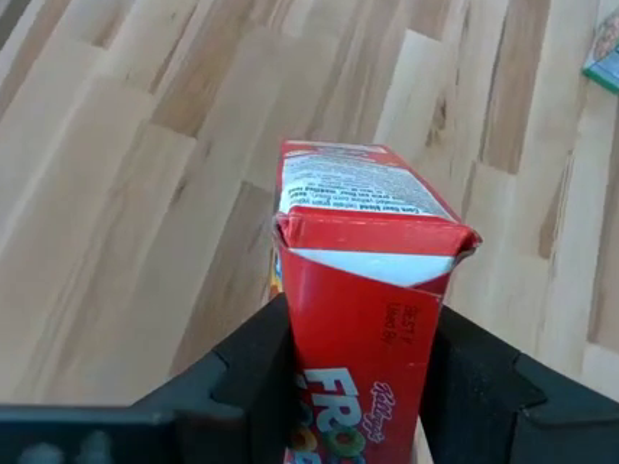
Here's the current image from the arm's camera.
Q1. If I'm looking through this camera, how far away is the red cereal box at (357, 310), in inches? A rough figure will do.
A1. 3 in

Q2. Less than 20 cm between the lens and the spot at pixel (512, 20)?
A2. no

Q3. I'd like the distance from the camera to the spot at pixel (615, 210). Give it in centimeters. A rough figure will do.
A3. 42 cm

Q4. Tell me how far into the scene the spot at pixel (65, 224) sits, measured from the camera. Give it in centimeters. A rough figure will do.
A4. 33 cm

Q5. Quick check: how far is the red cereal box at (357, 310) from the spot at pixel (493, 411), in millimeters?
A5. 27 mm

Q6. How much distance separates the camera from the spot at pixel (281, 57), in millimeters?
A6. 396 mm

